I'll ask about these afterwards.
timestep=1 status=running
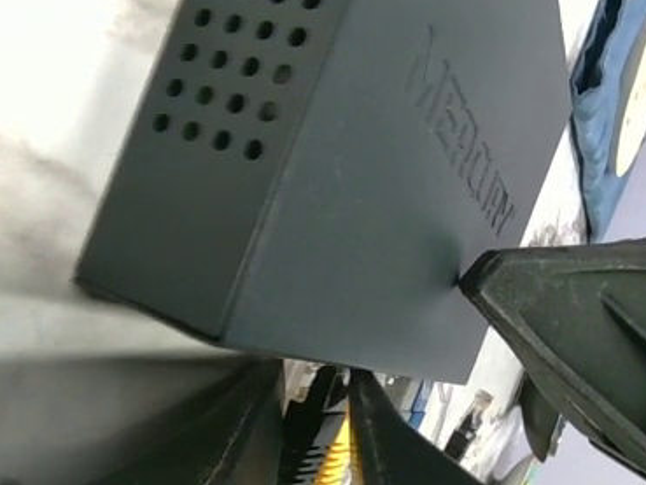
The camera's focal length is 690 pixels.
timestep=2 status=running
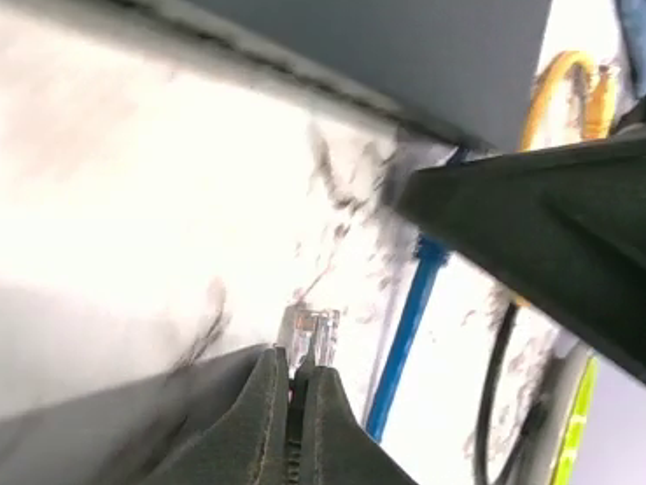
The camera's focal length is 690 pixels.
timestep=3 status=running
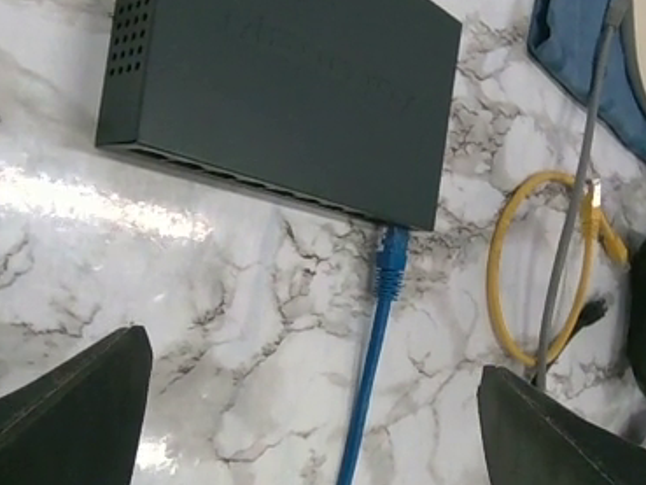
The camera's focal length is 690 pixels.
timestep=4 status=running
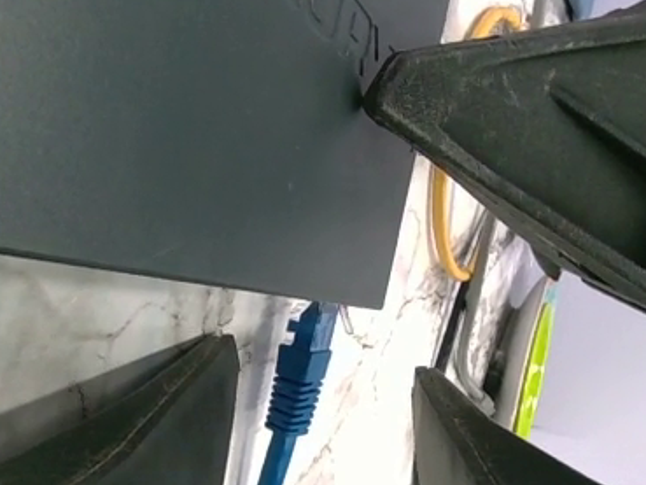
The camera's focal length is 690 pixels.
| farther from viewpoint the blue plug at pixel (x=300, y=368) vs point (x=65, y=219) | The blue plug at pixel (x=300, y=368) |
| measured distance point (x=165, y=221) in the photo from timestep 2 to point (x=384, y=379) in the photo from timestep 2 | 115 mm |
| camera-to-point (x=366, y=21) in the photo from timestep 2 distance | 104 mm |
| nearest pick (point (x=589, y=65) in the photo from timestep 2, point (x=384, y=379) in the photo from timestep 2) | Point (x=384, y=379) in the photo from timestep 2 |
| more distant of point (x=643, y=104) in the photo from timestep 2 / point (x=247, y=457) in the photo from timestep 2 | Point (x=643, y=104) in the photo from timestep 2 |
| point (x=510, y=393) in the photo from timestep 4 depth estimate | 512 mm |
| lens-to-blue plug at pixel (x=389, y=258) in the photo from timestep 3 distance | 313 mm |
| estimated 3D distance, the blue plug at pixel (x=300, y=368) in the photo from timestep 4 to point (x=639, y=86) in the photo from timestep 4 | 96 mm |
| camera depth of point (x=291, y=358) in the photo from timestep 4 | 163 mm |
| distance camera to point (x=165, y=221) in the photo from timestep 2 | 112 mm |
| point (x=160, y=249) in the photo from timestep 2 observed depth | 112 mm |
